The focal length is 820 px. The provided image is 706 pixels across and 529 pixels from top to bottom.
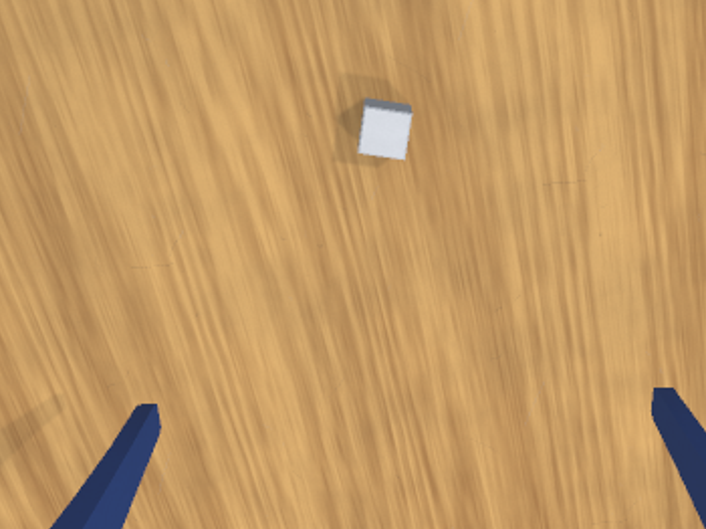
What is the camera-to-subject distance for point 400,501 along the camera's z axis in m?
0.534

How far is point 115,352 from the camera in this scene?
49.8 cm

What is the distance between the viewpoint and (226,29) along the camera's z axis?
428 millimetres

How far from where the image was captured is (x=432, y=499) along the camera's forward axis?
1.747ft

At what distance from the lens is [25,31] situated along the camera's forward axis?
432mm

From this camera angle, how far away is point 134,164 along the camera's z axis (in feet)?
1.495

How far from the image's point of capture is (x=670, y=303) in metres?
0.477

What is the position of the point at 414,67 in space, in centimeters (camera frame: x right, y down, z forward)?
(3.3, -10.3, 43.2)

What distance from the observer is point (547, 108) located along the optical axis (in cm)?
43.8

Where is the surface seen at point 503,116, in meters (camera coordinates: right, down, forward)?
(0.081, -0.080, 0.440)
